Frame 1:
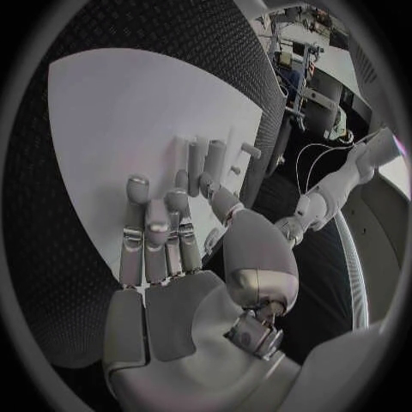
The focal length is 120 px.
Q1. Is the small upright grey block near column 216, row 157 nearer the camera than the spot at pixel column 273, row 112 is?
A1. Yes

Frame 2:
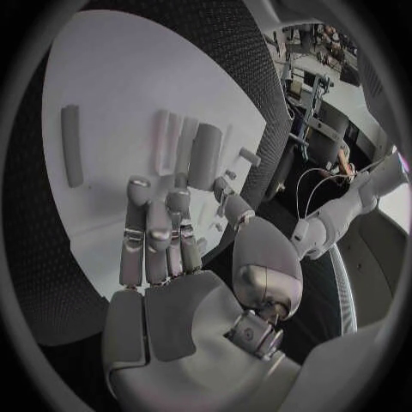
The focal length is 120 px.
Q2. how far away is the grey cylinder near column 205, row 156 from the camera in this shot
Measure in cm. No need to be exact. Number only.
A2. 12

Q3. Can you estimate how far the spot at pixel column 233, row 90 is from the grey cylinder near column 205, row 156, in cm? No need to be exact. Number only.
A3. 10

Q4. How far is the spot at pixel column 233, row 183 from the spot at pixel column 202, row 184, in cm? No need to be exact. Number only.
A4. 16

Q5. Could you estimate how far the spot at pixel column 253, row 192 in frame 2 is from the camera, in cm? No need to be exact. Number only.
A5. 47

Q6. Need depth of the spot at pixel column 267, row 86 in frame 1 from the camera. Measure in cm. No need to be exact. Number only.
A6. 22

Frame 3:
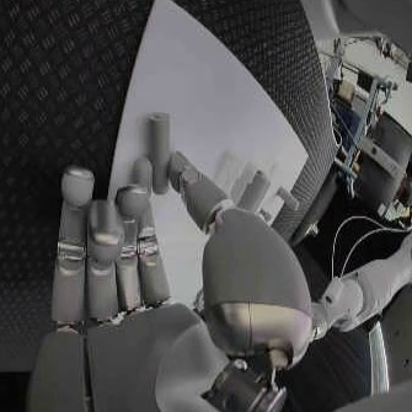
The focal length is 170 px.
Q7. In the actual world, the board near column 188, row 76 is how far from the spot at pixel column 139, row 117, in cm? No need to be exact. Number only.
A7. 4

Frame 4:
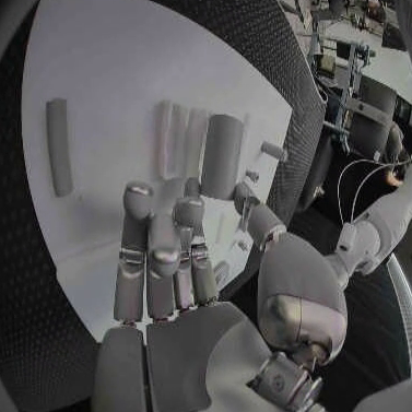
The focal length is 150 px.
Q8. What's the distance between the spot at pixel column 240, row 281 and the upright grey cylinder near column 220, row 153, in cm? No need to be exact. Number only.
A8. 44

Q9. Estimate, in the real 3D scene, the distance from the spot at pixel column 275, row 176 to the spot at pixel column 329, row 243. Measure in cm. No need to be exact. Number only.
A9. 194

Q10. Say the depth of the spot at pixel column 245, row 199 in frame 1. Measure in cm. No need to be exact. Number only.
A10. 54

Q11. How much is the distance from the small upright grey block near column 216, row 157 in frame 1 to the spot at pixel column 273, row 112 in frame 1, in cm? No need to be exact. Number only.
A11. 40

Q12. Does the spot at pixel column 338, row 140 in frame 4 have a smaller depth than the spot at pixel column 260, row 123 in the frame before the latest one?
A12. No

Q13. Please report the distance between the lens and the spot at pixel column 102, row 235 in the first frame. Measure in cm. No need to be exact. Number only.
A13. 9

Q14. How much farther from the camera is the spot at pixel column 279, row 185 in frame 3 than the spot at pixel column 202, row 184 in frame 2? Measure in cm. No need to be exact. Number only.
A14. 17

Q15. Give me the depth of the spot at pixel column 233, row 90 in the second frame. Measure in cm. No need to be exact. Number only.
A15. 13

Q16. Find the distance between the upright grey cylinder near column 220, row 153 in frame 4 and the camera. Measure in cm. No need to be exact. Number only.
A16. 12

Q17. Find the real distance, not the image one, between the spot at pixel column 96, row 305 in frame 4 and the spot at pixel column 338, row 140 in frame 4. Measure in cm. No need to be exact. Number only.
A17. 177

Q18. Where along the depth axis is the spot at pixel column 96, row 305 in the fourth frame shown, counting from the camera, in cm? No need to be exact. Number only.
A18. 13

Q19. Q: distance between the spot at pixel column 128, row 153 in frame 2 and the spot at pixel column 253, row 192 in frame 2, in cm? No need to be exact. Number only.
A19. 47

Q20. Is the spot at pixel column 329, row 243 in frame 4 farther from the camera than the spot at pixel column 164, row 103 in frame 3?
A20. Yes

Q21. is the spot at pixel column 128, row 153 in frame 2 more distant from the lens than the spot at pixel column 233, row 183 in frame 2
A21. No

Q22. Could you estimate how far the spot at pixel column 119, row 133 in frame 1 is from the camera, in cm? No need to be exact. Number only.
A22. 7

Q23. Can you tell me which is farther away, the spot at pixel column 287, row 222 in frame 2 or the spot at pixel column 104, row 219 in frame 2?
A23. spot at pixel column 287, row 222 in frame 2

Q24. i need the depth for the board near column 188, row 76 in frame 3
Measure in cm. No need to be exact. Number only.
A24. 11

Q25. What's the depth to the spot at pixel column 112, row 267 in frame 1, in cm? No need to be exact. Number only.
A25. 11

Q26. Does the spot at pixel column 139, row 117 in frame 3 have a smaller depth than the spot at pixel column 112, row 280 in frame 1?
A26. Yes

